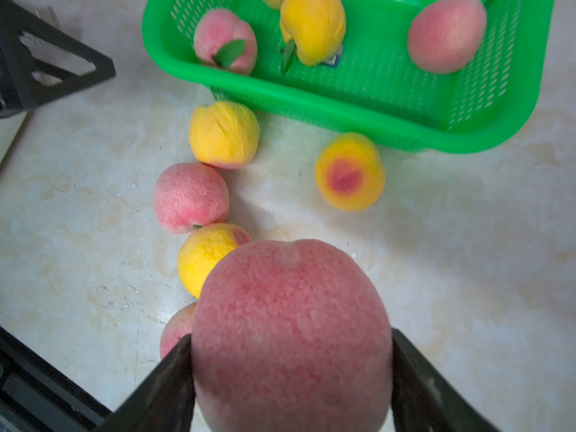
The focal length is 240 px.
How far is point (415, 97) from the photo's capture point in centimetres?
30.5

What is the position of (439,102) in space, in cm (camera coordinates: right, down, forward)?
(19.1, -13.4, 30.0)

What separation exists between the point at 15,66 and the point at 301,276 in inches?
9.48

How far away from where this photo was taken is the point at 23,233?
332mm

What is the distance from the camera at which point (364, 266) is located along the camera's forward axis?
0.28m

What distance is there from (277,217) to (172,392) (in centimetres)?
23.1

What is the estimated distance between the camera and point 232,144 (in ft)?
0.84

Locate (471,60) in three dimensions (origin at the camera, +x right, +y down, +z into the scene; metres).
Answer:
(0.217, -0.171, 0.279)

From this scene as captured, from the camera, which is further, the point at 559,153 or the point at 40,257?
the point at 40,257

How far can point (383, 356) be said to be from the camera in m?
0.08

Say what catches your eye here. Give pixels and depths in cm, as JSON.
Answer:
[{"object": "red-spotted peach", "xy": [350, 177], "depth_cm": 23.2}]

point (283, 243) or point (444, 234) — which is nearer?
point (283, 243)

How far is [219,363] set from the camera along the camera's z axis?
75 mm

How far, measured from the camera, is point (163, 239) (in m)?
0.31

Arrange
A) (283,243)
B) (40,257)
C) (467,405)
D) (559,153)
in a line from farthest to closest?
(40,257), (559,153), (283,243), (467,405)

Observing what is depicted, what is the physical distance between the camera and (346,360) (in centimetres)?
7.2

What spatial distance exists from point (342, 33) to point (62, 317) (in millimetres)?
471

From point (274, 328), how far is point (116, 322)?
0.32m
